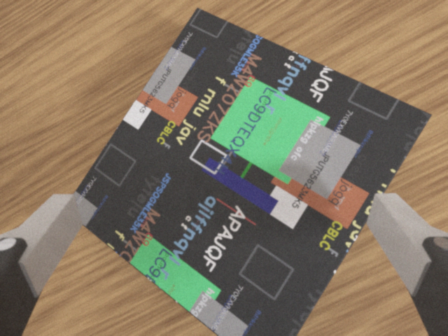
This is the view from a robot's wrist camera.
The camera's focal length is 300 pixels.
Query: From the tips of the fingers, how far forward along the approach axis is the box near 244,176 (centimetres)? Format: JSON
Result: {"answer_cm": 3.0}
